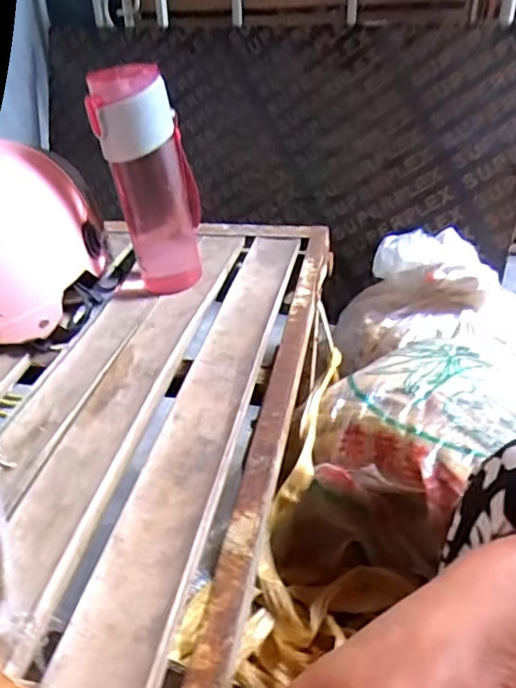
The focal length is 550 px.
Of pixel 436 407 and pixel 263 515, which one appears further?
pixel 436 407

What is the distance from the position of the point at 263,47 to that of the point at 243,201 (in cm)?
34.3

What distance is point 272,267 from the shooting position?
2.151 feet

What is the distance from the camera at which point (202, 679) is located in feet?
0.94

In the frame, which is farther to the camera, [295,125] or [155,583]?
[295,125]

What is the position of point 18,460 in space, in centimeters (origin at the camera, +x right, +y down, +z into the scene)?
(-18.1, 8.8, 41.5)

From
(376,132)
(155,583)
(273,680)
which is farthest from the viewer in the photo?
(376,132)

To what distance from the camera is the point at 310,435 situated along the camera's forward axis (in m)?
0.61

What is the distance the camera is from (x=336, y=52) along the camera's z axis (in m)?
1.14

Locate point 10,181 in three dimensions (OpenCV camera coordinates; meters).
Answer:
(-0.230, -0.151, 0.508)

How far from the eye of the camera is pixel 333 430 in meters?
0.62

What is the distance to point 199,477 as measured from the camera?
391 millimetres

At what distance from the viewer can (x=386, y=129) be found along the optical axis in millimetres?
1192

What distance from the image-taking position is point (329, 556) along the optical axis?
607 mm

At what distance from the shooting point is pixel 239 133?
1321 millimetres

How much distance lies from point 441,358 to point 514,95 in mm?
690

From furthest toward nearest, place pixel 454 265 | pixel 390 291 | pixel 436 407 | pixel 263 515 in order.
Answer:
pixel 390 291 → pixel 454 265 → pixel 436 407 → pixel 263 515

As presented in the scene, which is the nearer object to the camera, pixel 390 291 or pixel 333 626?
pixel 333 626

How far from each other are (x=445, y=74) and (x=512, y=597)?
111.4 centimetres

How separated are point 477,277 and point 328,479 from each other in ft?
1.83

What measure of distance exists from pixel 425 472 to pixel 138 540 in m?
0.29

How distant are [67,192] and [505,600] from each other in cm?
51.9

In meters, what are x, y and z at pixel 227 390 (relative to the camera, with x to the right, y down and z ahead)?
(-0.026, 0.040, 0.468)
